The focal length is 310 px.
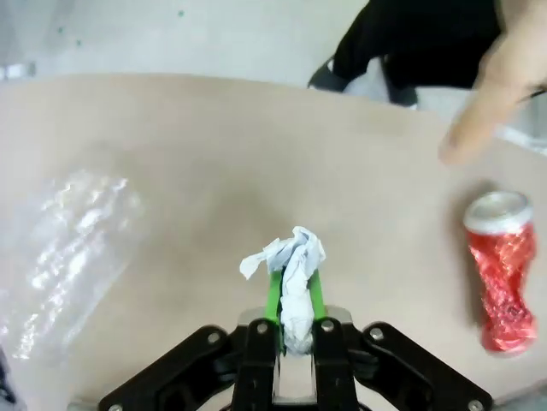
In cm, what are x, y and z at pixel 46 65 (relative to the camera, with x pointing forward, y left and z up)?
(89.8, 93.1, 58.3)

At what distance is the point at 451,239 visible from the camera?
19.7 centimetres

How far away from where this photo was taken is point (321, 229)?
18.9 centimetres

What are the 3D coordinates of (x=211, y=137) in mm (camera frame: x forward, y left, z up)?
(173, 38, 42)

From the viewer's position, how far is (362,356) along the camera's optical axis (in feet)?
0.32

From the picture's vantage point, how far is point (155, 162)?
174mm

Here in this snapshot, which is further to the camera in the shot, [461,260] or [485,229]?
[461,260]

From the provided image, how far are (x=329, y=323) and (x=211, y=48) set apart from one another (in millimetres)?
1034

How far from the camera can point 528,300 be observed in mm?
220

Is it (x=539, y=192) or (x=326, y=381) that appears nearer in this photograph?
(x=326, y=381)

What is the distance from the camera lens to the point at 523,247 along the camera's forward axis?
0.15 meters

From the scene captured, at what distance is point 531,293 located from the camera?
0.715ft

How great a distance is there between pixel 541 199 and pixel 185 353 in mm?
284

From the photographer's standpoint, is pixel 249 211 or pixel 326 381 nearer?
pixel 326 381

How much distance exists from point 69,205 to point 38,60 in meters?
1.27

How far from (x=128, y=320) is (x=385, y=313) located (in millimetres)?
185

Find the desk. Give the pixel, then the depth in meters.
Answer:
(189, 171), 0.176 meters

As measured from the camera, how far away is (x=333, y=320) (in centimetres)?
11.0
